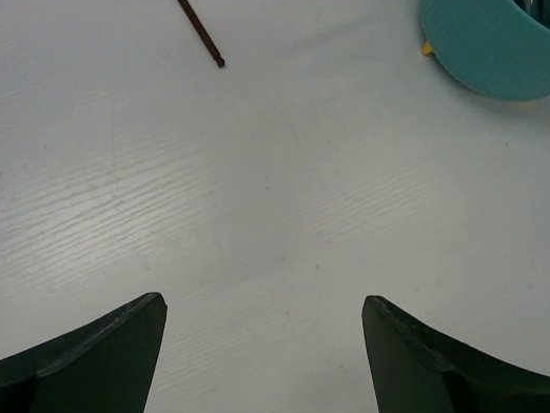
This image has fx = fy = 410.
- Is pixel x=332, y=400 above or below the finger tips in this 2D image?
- Pixel x=332, y=400 appears below the finger tips in the 2D image.
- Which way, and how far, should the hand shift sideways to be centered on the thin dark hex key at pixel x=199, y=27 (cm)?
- Best guess: 5.3 centimetres left.
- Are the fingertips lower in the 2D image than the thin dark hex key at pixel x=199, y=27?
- Yes.
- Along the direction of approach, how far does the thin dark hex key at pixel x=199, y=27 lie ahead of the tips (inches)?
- The thin dark hex key at pixel x=199, y=27 is 9.3 inches ahead.
